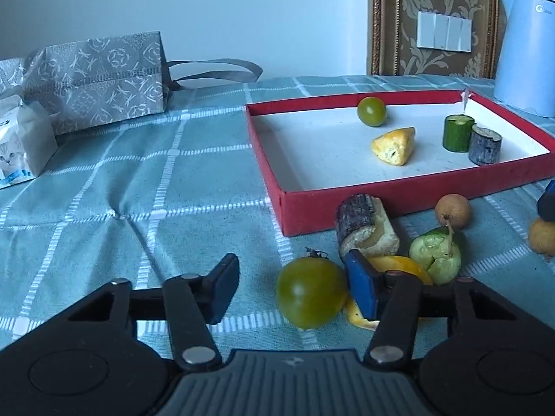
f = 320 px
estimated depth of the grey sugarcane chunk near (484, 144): 11 inches.
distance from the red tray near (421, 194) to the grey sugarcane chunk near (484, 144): 5 inches.
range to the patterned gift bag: 15 inches.
